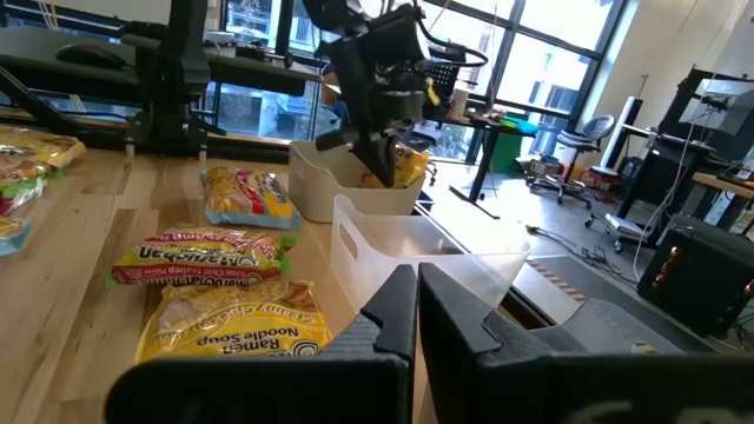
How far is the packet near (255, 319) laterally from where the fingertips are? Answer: Left by 10.9 centimeters.
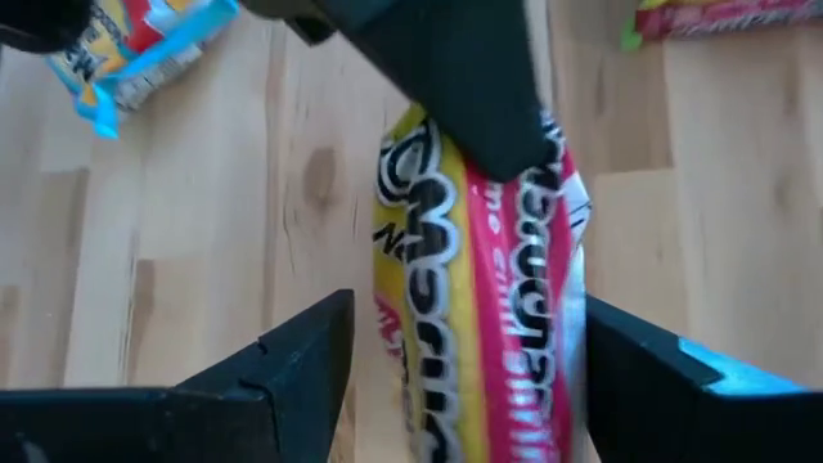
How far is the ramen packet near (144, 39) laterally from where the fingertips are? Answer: Left by 15.0 centimeters.
